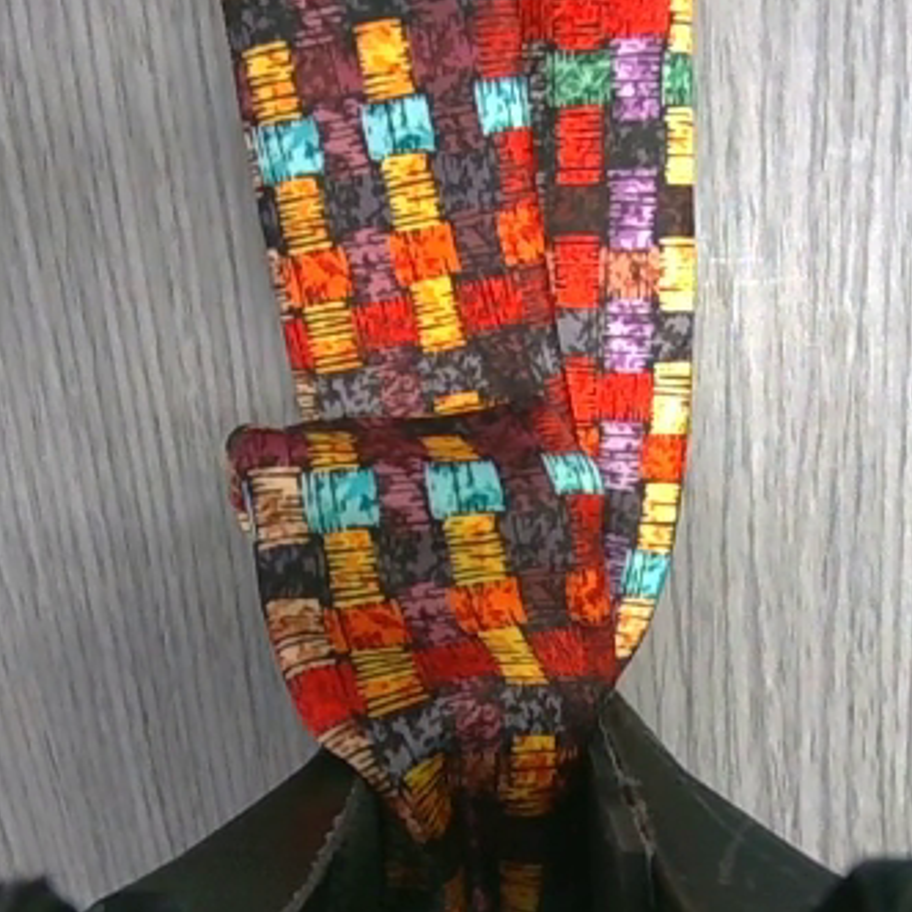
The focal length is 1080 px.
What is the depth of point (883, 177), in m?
0.14
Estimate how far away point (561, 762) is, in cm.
12.2
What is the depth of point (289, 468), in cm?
11.8
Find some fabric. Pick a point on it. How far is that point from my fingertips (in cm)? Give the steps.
Where the fingertips would meet: pixel (500, 704), depth ≈ 14.9 cm
Fabric: pixel (462, 78), depth ≈ 12.2 cm
Forward = object depth − fingertip depth = 12.2 − 14.9 = -2.7 cm
Right of the fingertips ≈ -0.4 cm
Down from the fingertips ≈ -7.4 cm
Distance = √(forward² + right² + down²) = √((-2.7)² + (-0.4)² + (-7.4)²) = 7.9 cm
